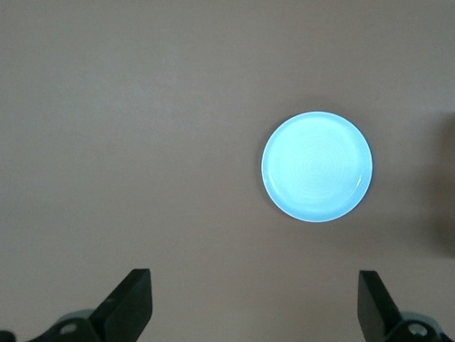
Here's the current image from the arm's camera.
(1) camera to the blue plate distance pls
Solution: 60.4 centimetres
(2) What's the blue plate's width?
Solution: 18.9 centimetres
